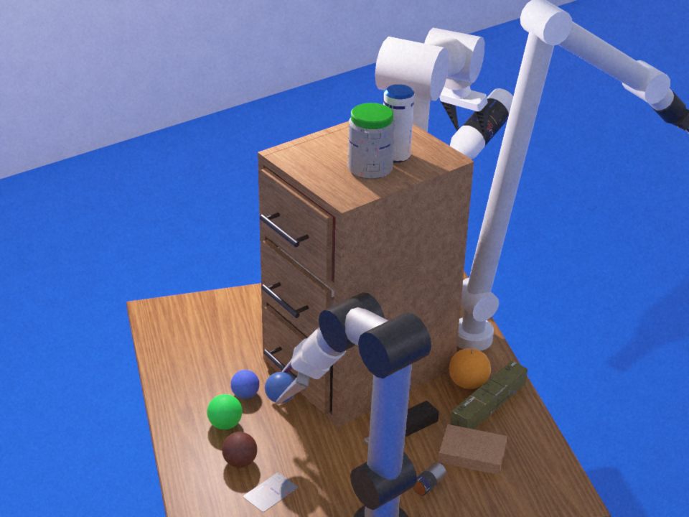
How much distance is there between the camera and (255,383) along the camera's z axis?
230.8 cm

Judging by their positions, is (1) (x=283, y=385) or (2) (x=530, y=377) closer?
(1) (x=283, y=385)

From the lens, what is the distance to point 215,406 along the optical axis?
2.23 metres

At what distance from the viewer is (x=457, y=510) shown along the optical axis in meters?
2.10

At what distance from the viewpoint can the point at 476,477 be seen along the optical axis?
216.7 cm

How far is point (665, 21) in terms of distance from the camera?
18.330ft

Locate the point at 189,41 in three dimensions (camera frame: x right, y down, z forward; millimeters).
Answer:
(-588, -825, 4510)

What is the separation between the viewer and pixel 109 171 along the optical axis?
4345mm

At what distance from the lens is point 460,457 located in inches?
85.66

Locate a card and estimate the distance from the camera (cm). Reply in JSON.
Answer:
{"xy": [270, 492], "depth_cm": 212.7}

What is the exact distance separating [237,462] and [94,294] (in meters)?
1.71

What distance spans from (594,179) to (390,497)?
2653mm

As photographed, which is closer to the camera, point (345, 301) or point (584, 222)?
point (345, 301)

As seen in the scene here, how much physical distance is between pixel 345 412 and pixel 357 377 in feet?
0.26

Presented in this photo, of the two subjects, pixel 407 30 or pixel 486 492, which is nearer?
pixel 486 492

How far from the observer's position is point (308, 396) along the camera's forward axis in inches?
90.60

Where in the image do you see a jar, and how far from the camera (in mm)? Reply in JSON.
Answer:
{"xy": [371, 141], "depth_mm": 2041}

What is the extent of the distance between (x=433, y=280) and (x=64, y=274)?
74.67 inches

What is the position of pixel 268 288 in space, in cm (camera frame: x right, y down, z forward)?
(-14.2, 5.6, 221.9)
